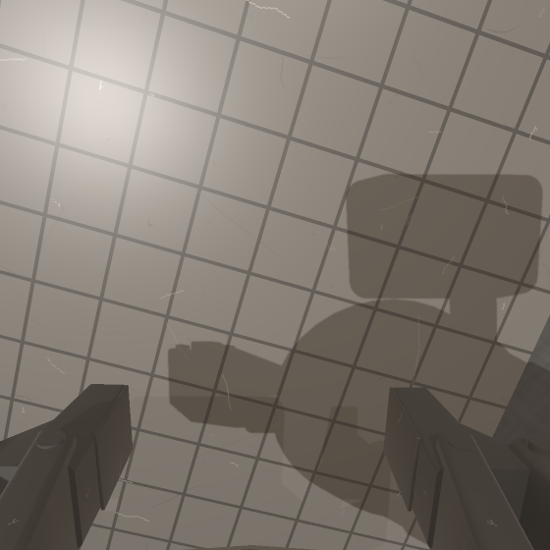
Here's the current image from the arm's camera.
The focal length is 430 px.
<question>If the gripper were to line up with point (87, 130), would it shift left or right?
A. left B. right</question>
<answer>A</answer>
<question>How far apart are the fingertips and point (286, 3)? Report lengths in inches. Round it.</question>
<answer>5 in</answer>
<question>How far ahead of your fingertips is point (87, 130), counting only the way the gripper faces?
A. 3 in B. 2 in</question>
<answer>B</answer>
